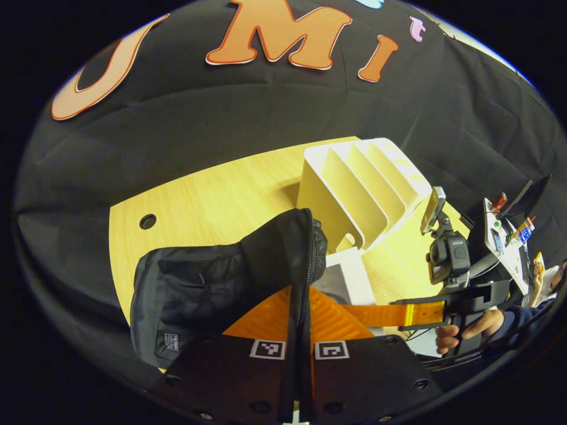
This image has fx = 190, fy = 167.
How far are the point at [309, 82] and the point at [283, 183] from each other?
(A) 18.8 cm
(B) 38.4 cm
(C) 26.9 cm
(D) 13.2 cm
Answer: (B) 38.4 cm
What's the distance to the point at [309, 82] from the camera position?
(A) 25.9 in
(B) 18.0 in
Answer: (B) 18.0 in
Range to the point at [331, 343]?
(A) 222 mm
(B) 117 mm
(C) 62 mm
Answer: (C) 62 mm
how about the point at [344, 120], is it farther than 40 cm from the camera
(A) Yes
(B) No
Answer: (A) Yes
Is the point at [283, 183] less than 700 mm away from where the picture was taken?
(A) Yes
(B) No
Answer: (A) Yes
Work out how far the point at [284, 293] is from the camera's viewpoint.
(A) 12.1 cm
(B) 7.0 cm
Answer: (A) 12.1 cm
